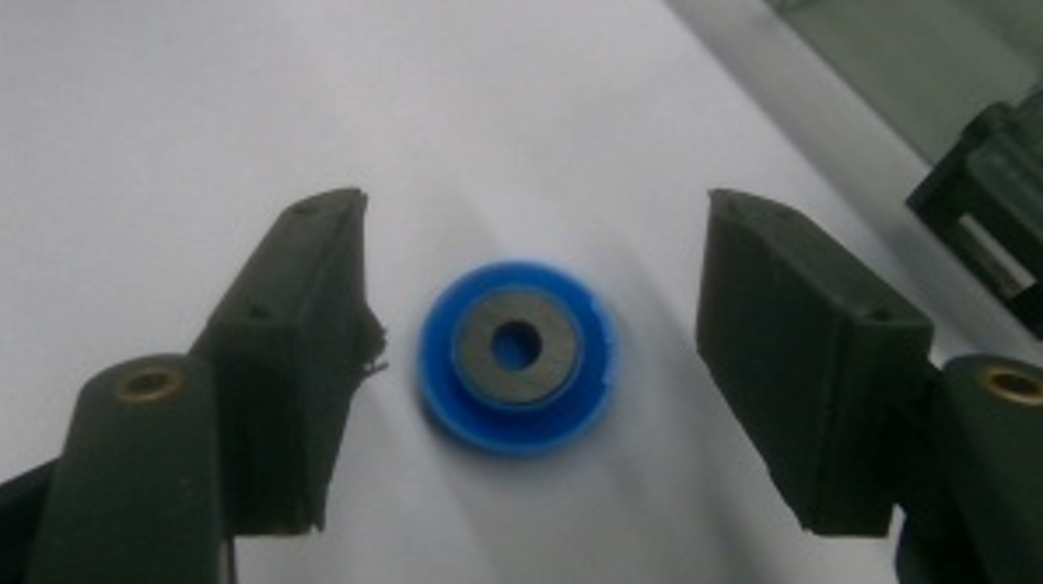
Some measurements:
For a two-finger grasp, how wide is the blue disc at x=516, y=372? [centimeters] 2.8 cm
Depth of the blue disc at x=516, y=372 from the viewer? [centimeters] 10.7 cm
